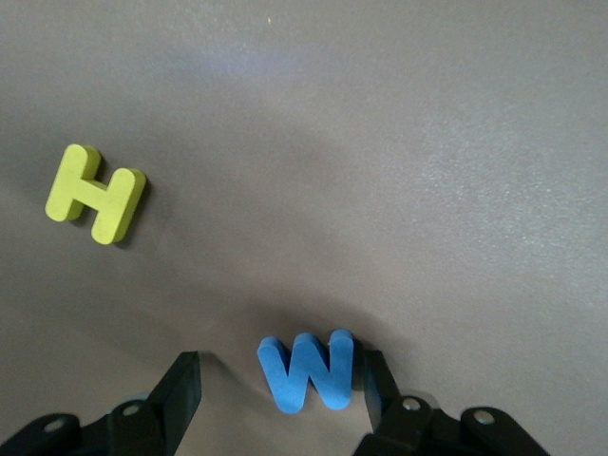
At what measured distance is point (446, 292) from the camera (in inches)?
5.67

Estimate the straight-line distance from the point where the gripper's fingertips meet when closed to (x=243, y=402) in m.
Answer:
0.023

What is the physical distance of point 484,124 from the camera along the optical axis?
13.4 cm

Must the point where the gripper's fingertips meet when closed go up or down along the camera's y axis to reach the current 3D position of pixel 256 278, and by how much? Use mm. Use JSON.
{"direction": "up", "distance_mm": 40}

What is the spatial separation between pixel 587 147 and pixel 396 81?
0.074 meters

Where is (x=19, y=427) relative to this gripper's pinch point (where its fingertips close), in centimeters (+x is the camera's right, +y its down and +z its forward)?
(-12.0, 3.0, 0.2)

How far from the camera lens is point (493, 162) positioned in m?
0.136

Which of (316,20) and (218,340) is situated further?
(218,340)

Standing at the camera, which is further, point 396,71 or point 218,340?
point 218,340

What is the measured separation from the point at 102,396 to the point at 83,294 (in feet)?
0.154

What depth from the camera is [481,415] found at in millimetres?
102

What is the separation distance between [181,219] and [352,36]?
9.5cm

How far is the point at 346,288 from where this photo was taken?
0.481 ft

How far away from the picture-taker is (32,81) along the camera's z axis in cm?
14.2

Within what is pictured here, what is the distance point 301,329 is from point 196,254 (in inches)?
2.07

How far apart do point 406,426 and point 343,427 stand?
0.212ft

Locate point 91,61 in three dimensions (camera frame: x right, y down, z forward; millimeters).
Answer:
(-82, -65, 140)

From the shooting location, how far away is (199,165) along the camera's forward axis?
14.3 centimetres

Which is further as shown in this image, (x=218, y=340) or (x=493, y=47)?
(x=218, y=340)

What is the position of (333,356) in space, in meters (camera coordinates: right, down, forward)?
(0.011, 0.050, 0.144)

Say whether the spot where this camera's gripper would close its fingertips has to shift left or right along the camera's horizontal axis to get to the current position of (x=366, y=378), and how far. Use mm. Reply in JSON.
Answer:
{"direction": "right", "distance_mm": 35}

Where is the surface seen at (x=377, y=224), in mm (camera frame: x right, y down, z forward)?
(28, -2, 142)

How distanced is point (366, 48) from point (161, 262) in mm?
115

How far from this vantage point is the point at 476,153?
0.444 ft

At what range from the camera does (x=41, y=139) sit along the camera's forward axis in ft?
0.478
